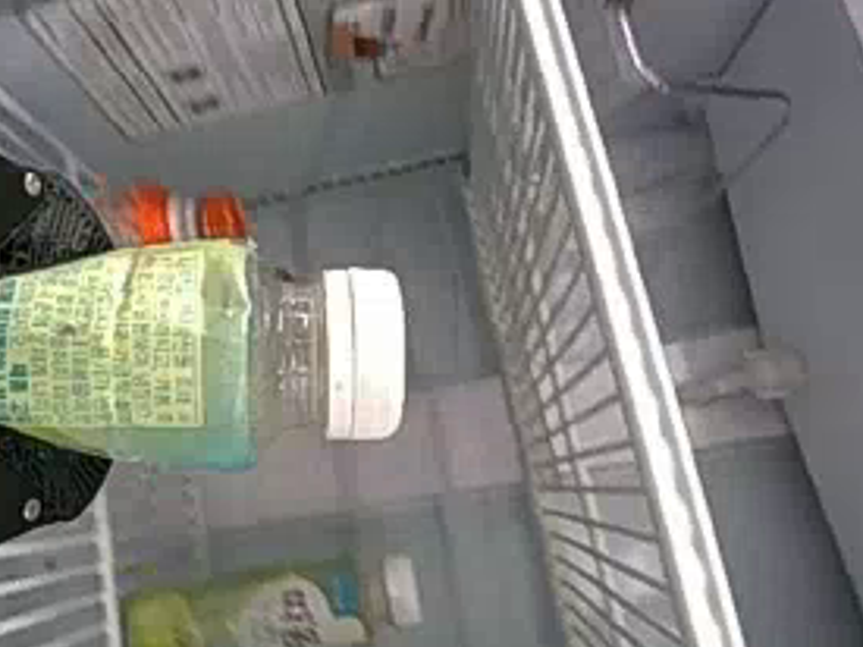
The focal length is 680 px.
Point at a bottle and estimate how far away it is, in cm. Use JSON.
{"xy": [290, 610], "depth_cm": 38.8}
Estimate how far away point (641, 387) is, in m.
0.216
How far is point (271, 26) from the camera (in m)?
0.393
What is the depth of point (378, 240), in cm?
60.4
